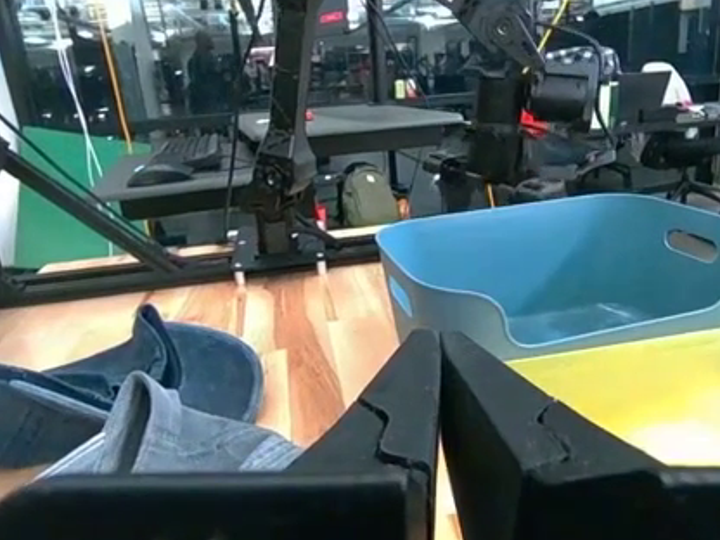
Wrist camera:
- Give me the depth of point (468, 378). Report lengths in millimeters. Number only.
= 81
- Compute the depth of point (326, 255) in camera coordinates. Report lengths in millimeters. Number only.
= 772
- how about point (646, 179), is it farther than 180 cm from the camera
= yes
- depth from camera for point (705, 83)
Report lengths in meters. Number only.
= 3.555
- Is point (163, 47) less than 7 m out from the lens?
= yes
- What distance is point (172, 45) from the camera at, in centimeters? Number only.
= 331.2
